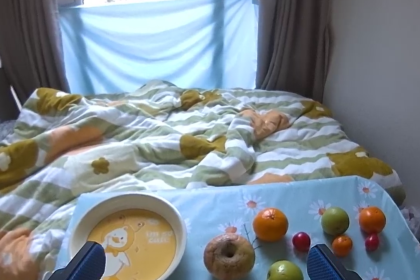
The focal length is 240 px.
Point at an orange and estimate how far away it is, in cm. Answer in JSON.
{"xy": [270, 224], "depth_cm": 35.8}
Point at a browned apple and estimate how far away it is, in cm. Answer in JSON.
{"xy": [228, 257], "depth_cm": 31.0}
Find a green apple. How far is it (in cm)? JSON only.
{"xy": [284, 279], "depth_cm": 28.2}
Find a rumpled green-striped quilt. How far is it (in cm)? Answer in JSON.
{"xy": [131, 147], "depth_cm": 82.6}
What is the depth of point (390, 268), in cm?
31.4
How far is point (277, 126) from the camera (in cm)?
99.7
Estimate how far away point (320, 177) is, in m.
0.692
